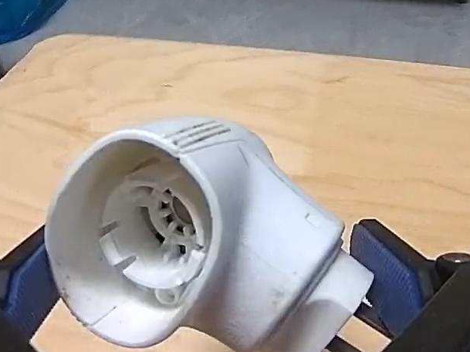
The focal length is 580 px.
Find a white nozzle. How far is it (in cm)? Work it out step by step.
Pixel: (177, 222)
Edges: (199, 330), (224, 121)
Size in the image = sqrt((224 - 199)^2 + (330 - 121)^2) = 210 px
Real size ≈ 4.3 cm
Depth = focal length * real size / size in the image = 580 * 4.3 / 210 = 11.9 cm
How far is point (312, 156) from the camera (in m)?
0.30
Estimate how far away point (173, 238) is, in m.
0.12
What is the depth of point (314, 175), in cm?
29.2
